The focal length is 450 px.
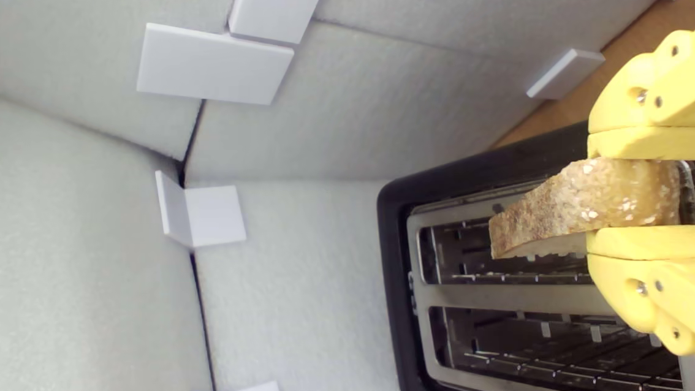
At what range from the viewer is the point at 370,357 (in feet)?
1.806

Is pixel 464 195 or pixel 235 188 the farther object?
pixel 235 188

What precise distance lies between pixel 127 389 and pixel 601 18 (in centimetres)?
59.7

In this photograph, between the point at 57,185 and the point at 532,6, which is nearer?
the point at 57,185

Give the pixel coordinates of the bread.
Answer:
(581, 213)

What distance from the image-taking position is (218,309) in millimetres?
505

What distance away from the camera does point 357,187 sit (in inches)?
27.24

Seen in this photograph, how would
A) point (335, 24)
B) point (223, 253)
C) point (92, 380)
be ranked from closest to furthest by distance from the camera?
point (92, 380)
point (335, 24)
point (223, 253)

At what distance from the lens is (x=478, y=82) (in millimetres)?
561

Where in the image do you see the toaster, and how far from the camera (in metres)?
[393,263], 0.489 metres

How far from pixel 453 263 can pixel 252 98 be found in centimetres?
26.7

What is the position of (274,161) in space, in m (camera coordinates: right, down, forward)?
(-0.095, -0.044, 0.590)

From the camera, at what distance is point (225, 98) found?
45.8cm

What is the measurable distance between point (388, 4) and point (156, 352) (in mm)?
368

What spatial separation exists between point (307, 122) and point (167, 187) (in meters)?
0.177

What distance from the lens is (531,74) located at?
578 mm

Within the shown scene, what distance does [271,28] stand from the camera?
39.5cm

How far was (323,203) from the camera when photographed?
0.649 meters

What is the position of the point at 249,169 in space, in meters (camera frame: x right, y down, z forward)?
(-0.128, -0.034, 0.592)
